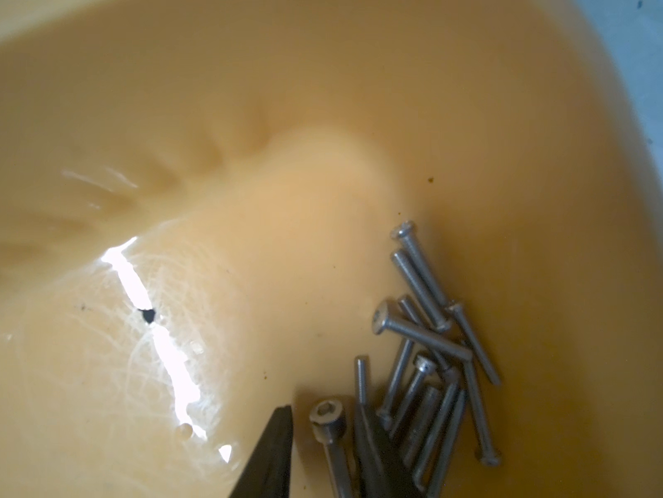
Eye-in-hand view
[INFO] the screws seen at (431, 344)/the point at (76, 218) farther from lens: the screws seen at (431, 344)
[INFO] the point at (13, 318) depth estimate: 0.087 metres
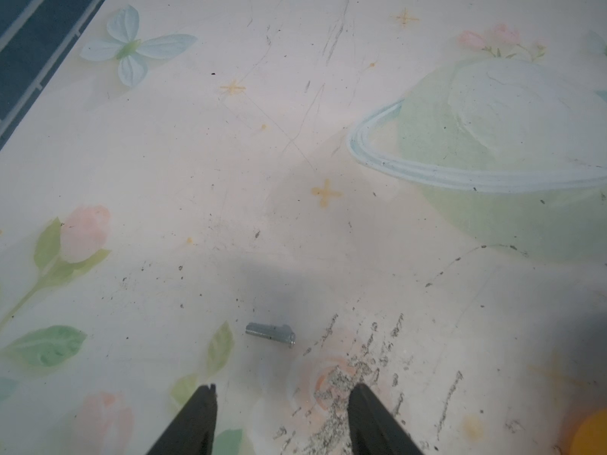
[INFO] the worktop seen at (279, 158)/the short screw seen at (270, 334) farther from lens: the worktop
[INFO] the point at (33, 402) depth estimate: 0.139 metres
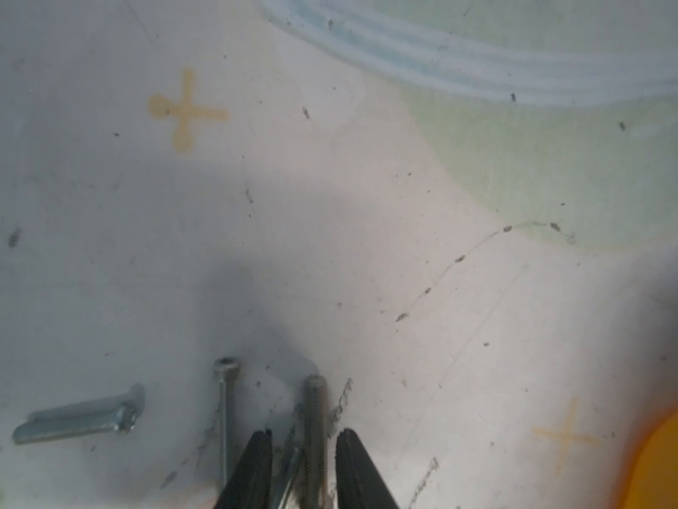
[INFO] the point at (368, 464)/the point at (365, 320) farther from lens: the point at (365, 320)
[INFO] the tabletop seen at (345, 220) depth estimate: 0.102 metres
